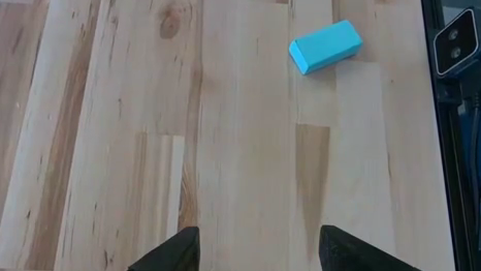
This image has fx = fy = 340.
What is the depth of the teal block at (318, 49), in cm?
32.0
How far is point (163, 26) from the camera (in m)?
0.31
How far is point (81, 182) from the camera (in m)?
0.27
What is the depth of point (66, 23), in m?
0.30
